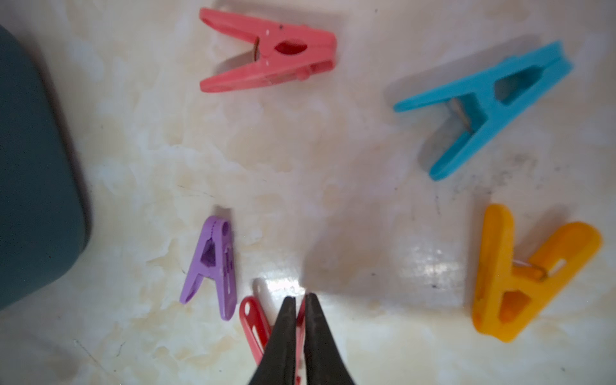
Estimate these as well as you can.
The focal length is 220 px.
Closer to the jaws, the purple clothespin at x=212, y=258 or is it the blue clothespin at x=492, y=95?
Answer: purple clothespin
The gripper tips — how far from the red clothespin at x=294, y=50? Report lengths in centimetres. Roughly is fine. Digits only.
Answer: 10
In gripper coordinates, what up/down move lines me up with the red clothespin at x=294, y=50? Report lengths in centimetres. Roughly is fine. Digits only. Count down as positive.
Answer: -9
